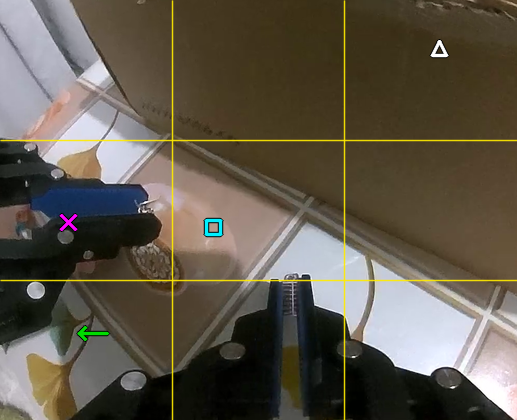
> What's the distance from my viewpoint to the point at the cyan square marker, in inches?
Around 6.0 inches.
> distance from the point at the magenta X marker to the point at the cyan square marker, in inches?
Around 2.7 inches.
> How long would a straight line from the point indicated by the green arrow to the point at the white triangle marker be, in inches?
Around 7.1 inches.
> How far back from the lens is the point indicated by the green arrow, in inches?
Around 5.4 inches.
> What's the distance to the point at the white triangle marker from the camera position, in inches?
Around 2.0 inches.
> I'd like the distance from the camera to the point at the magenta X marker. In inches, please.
Around 4.5 inches.
